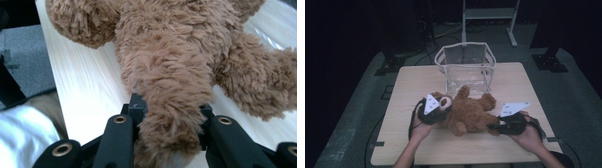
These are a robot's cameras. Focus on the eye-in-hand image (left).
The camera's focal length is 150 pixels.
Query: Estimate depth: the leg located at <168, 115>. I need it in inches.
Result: Looks like 2.8 inches.
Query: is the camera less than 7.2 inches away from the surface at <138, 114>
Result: Yep.
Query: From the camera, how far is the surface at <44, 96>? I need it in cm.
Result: Somewhere near 34.6 centimeters.
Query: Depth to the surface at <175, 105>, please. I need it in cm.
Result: Approximately 7.1 centimeters.
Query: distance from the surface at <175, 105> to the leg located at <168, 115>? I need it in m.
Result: Around 0.006 meters.
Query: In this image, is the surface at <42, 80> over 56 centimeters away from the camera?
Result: Yep.
